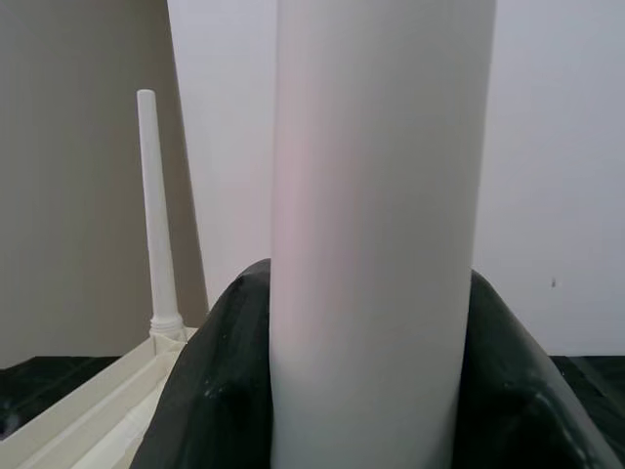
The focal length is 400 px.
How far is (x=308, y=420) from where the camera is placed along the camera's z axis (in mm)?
59

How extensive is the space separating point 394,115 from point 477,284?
0.035 metres

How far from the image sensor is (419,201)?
5.7 cm

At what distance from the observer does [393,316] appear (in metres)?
0.056

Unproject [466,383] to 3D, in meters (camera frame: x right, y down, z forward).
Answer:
(0.023, 0.024, 0.060)

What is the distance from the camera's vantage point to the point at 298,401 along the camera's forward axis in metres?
0.059

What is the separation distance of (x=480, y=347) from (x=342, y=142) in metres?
0.037

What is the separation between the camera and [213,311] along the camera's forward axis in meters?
0.068

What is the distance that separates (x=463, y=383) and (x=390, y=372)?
1.3 centimetres

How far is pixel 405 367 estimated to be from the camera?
0.057 metres

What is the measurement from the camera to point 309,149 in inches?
2.27

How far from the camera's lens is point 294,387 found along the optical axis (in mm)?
59

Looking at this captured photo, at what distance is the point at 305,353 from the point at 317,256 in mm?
15

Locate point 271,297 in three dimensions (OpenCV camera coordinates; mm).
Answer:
(-7, 11, 64)

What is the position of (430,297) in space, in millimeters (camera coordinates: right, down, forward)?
(17, 10, 57)

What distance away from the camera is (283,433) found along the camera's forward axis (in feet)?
0.198
